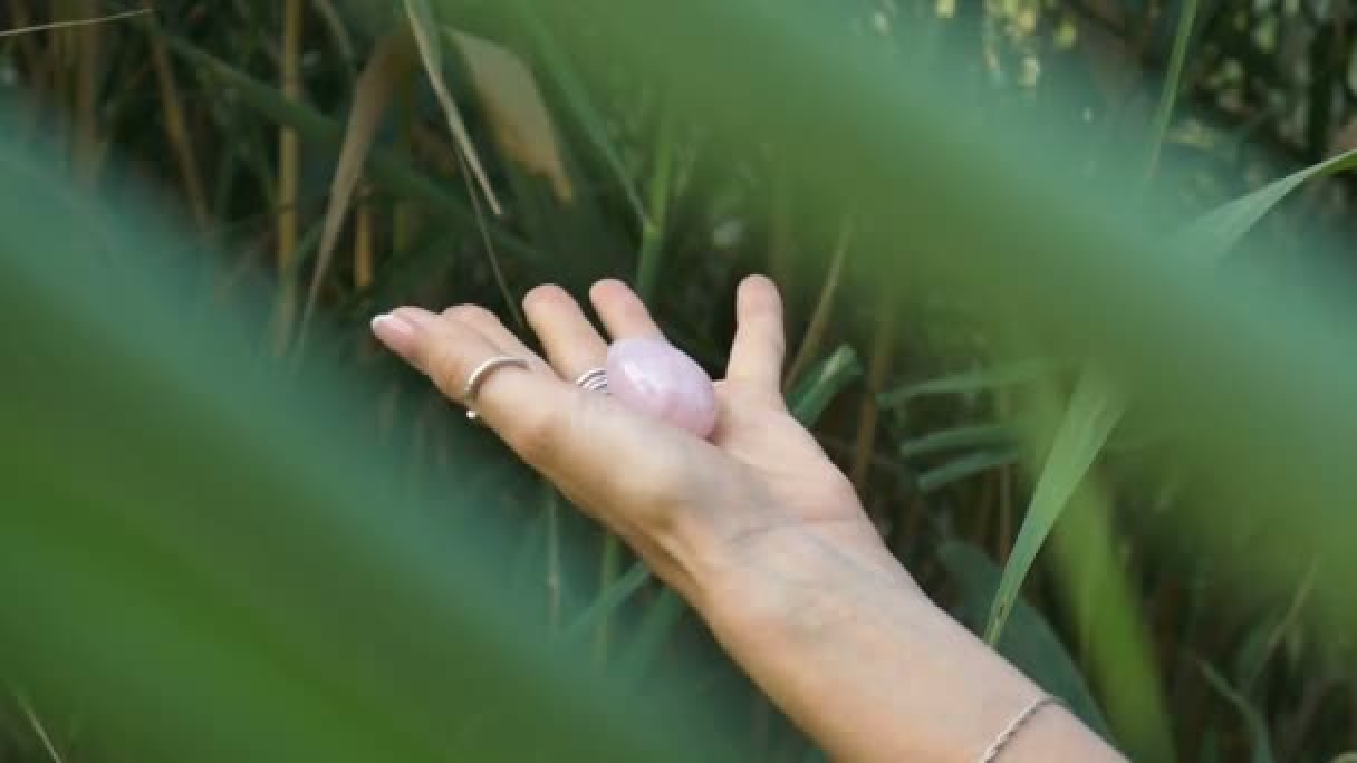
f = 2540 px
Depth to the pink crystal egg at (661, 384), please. It's 0.765 m away.
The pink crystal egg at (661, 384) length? I make the pink crystal egg at (661, 384) about 0.039 m.
